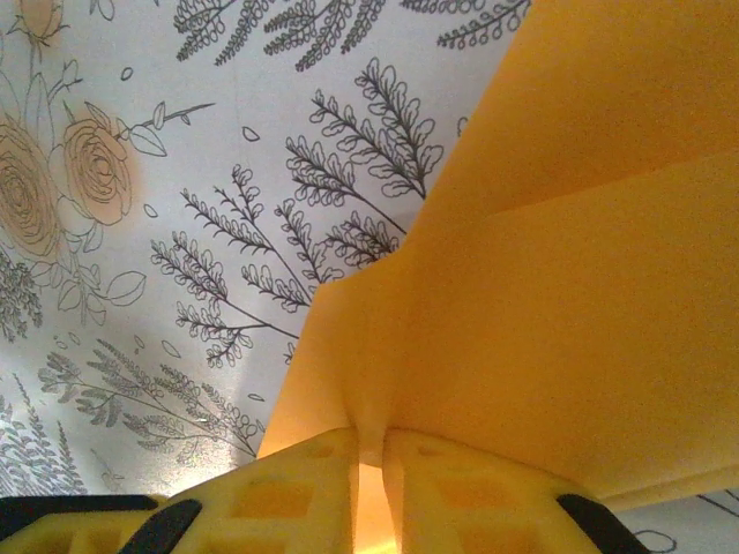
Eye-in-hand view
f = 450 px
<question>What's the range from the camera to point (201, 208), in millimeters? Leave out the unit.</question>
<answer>98</answer>
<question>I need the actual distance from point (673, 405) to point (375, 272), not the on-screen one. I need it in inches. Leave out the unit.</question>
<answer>1.9</answer>
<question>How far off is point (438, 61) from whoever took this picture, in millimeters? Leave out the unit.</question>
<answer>66</answer>
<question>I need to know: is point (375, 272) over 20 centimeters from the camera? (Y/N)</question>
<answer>N</answer>
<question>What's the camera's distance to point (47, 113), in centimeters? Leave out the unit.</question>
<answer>11.5</answer>
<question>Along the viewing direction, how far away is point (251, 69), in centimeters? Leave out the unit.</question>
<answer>8.2</answer>
